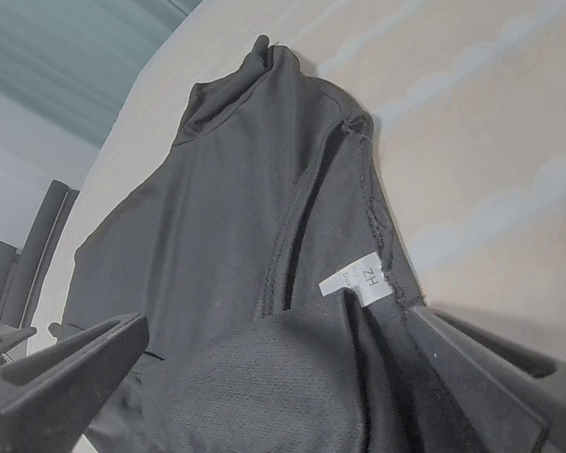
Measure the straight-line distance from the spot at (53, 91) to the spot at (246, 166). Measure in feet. 8.3
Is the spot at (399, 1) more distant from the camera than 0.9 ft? no
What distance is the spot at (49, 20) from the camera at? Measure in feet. 3.9
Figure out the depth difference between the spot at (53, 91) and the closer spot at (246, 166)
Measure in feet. 4.9
